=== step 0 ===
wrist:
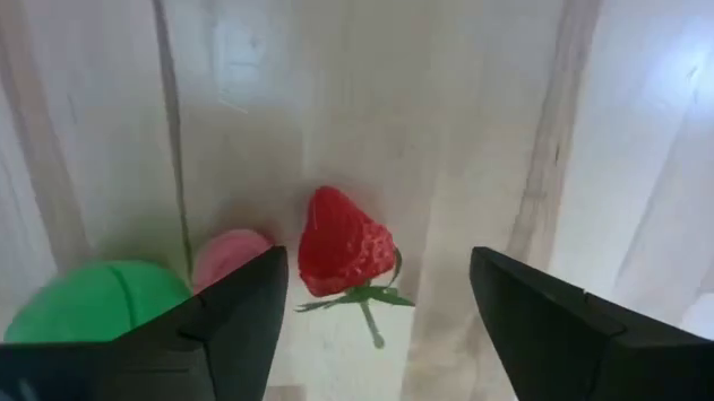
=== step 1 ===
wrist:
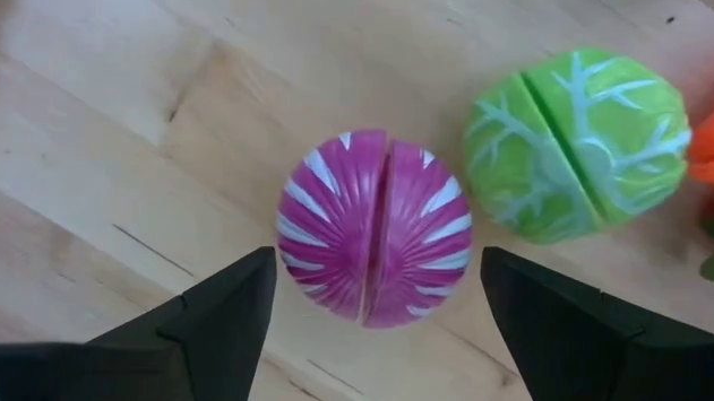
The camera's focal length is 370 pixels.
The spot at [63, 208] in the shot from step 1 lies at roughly 132mm from the camera.
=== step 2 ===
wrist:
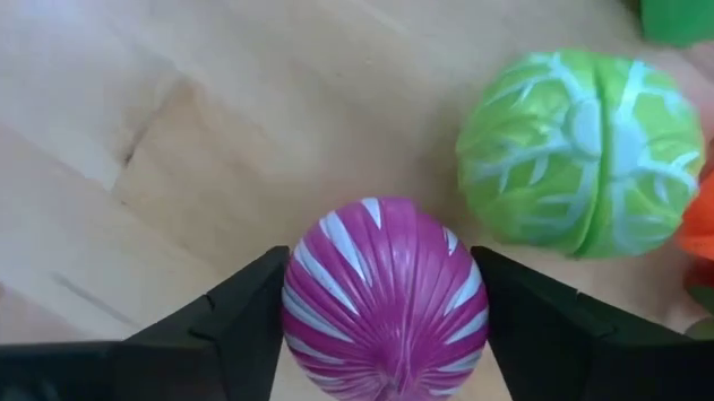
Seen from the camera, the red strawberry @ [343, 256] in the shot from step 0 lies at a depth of 104mm.
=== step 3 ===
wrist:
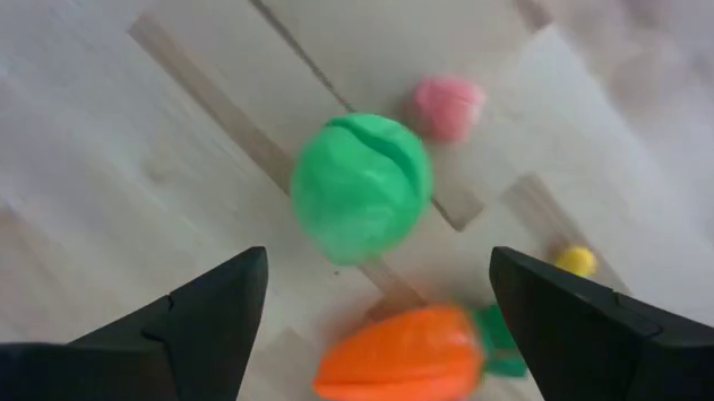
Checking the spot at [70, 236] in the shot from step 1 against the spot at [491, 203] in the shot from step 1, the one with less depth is the spot at [491, 203] in the shot from step 1.
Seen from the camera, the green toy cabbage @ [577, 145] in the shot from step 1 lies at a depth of 82mm.
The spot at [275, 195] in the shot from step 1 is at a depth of 126mm.
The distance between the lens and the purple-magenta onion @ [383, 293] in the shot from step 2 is 74mm.
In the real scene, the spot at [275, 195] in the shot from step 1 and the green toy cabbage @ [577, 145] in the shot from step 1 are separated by 90mm, point to point.
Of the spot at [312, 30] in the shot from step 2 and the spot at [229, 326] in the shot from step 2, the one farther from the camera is the spot at [312, 30] in the shot from step 2.
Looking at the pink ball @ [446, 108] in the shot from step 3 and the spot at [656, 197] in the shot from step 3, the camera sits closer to the pink ball @ [446, 108] in the shot from step 3.
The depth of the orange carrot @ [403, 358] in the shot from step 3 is 140mm.
